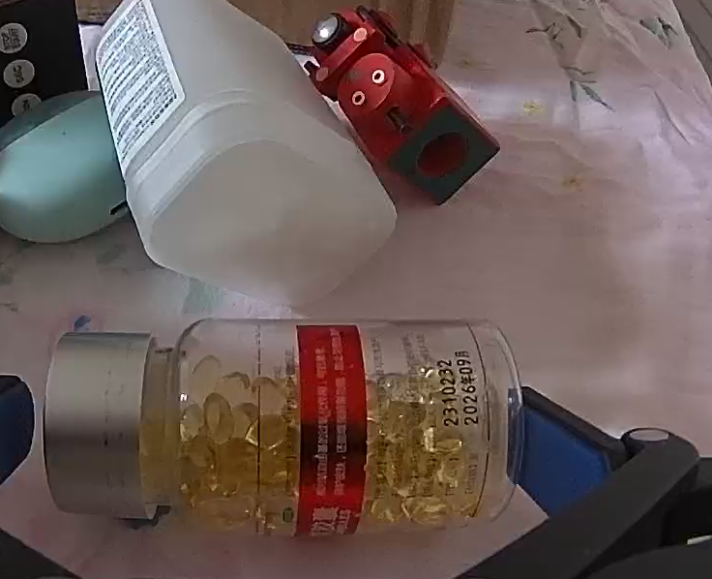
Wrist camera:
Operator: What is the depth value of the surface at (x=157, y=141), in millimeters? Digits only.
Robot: 155
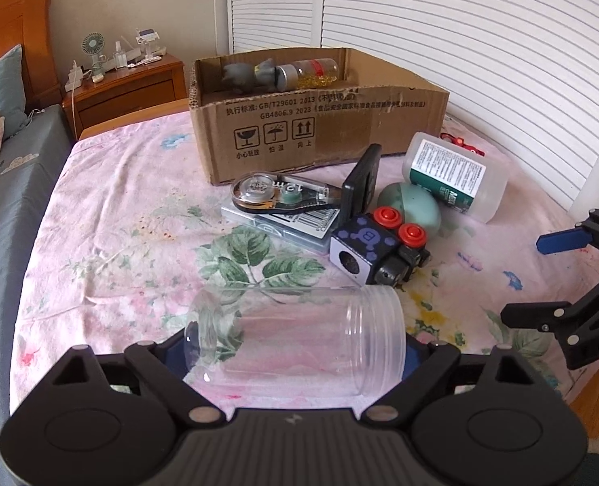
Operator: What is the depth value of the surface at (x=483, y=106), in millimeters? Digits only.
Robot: 446
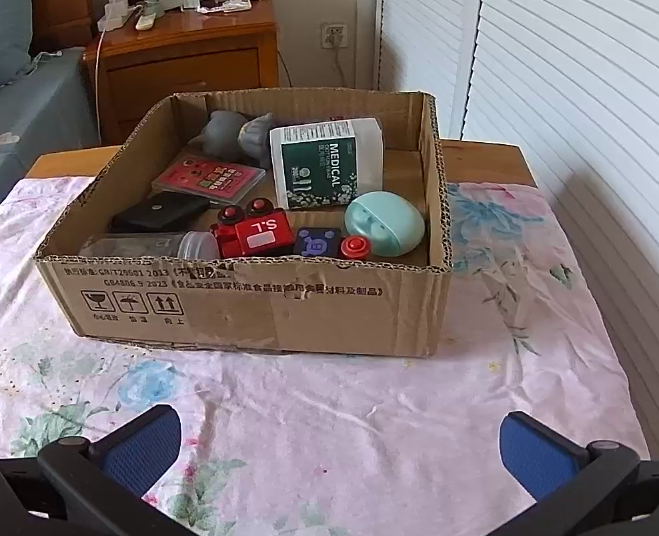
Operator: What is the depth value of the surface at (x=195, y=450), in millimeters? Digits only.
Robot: 263
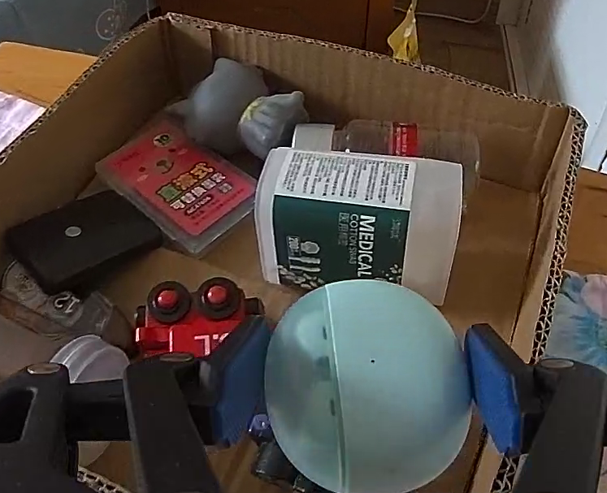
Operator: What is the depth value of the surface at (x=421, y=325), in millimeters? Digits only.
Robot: 128
